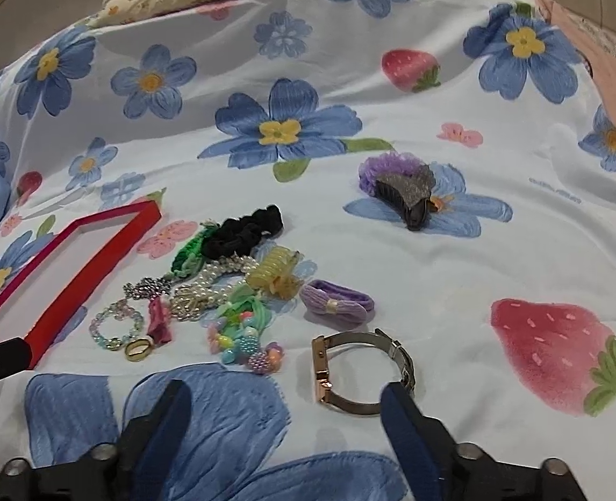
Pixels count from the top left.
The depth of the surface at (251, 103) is fifty-nine centimetres.
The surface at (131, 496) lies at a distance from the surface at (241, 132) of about sixty-one centimetres.
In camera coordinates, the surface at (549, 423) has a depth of thirteen centimetres.
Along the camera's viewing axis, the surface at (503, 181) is thirty-seven centimetres out.
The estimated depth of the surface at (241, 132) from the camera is fifty-nine centimetres.
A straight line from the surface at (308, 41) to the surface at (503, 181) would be forty-four centimetres long.
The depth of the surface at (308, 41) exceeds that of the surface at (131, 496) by fifty centimetres.
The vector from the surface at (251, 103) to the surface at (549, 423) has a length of sixty-four centimetres.
